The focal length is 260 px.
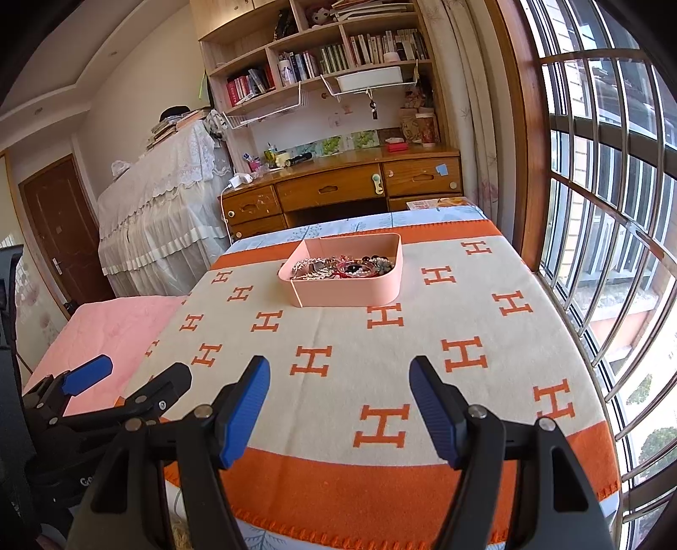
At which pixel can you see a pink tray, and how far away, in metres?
(351, 292), 0.341 metres

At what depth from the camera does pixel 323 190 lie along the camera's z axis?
108.8 cm

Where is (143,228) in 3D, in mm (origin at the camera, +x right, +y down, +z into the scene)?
(-1255, -406, 1273)

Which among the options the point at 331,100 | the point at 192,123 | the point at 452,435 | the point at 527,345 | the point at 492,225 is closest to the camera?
the point at 452,435

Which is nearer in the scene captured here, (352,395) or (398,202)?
(352,395)

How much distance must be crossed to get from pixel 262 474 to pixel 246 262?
46.4 centimetres

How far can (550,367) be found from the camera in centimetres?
19.7

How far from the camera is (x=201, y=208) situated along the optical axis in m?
1.211

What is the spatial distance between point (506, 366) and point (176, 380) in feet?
0.937

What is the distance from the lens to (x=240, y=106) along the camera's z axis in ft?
3.563

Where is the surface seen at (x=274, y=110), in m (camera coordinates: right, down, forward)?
(-0.384, -1.078, 1.228)

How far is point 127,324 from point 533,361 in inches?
45.43

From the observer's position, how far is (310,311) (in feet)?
1.215

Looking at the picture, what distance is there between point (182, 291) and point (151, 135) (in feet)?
3.839

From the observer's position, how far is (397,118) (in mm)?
1227

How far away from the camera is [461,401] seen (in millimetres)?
79

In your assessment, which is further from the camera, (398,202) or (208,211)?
(208,211)

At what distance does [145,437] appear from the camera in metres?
0.061

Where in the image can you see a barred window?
(605, 212)
